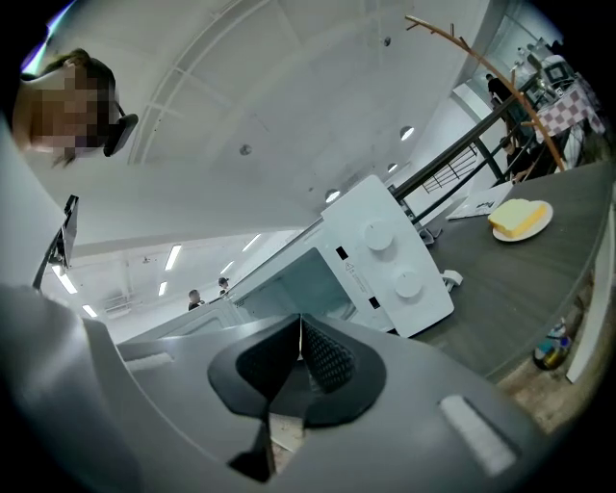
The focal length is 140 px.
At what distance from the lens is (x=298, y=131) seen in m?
2.792

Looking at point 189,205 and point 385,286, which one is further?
point 189,205

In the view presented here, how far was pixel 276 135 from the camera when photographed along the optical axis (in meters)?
2.614

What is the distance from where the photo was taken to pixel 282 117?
2335 millimetres

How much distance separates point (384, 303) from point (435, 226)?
631mm

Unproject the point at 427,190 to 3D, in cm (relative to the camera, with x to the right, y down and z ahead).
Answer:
(576.9, -253.9, 533.5)

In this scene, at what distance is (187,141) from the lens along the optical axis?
1675 millimetres

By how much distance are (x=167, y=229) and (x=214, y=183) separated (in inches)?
54.97

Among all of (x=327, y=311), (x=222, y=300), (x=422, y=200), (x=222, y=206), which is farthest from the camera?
(x=422, y=200)

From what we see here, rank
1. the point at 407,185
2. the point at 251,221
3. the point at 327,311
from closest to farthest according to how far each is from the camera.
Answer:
the point at 327,311, the point at 407,185, the point at 251,221

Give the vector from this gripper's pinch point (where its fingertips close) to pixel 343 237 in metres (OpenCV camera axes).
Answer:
(0.063, -0.064, 0.096)

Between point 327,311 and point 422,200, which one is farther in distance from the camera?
point 422,200

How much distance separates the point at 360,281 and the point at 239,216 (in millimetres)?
2929

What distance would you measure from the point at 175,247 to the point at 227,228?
5.798 ft

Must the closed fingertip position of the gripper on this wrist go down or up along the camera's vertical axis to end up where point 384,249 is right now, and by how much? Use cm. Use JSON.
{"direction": "up", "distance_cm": 4.7}

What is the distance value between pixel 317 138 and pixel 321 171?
1.302m

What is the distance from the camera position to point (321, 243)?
0.242 meters

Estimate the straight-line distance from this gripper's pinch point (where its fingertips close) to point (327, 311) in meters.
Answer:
0.378

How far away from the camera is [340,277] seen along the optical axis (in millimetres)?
238

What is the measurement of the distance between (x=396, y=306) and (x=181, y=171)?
310.2cm

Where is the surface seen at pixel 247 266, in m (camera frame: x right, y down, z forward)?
(-2.544, 0.980, 6.400)

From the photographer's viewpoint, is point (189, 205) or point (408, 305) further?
point (189, 205)

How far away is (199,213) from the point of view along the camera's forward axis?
6.581ft

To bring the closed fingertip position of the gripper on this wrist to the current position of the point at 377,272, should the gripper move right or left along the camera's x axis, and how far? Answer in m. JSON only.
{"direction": "right", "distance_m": 0.108}

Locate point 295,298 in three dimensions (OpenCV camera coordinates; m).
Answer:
(-0.033, 0.209, 0.552)

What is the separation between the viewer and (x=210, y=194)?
229.8 centimetres

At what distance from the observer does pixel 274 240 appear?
588.3 cm
